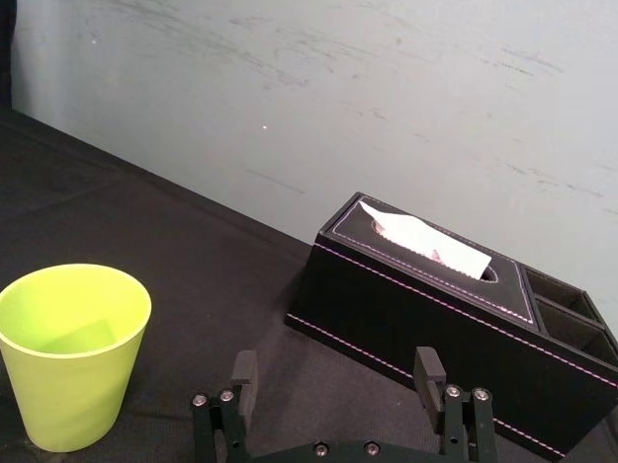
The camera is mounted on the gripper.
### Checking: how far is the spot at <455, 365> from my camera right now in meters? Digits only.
0.30

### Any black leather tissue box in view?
Yes.

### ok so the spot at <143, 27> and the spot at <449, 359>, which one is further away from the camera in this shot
spot at <143, 27>

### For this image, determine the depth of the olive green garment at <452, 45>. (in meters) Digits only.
Not in this picture.

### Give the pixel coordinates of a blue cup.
Not in frame.

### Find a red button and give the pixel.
Red button not found.

